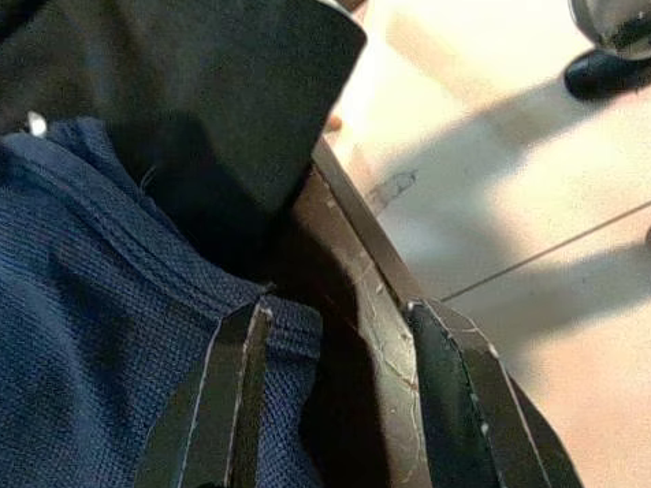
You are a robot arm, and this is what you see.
Pick the farther one: pixel <447, 438> or pixel <166, 361>.
Pixel <166, 361>.
Pick the farther one: pixel <211, 194> or pixel <300, 367>.
Pixel <211, 194>.
Pick the farther one: pixel <52, 449> or pixel <386, 122>.
Pixel <386, 122>.
What's the depth of pixel <357, 49> in this frame?
16.1 cm.
